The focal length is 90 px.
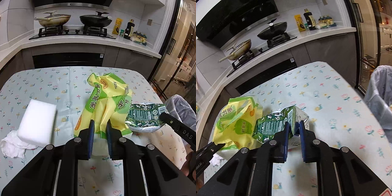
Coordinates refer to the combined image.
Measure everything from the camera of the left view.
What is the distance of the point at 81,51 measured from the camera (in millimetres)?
634

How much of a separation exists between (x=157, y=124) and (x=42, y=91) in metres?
0.33

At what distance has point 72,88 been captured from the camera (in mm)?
287

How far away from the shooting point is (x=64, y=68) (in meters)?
0.36

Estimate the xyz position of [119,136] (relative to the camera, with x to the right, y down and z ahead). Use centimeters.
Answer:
(1.9, 3.5, 7.6)

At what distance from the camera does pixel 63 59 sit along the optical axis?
2.129ft

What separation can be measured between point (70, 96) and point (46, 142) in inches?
6.13

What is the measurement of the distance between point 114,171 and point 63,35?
0.82 m

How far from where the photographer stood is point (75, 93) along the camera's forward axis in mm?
276

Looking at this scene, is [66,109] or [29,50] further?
[29,50]

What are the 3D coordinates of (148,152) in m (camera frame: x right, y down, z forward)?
(0.038, 0.041, 0.054)

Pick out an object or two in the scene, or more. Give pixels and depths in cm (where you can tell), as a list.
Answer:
- flowered table (39, 84): 28.1 cm
- crumpled tissue (12, 144)
- carton (145, 116): 17.8 cm
- white foam block (38, 122): 15.0 cm

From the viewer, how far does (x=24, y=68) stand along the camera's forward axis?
0.58 meters

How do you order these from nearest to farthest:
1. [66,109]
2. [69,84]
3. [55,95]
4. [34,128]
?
[34,128] → [66,109] → [55,95] → [69,84]

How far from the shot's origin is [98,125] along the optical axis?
0.10 metres

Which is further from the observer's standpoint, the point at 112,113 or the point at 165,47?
the point at 165,47

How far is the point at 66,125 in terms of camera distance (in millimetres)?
203

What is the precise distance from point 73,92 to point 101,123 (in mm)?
199
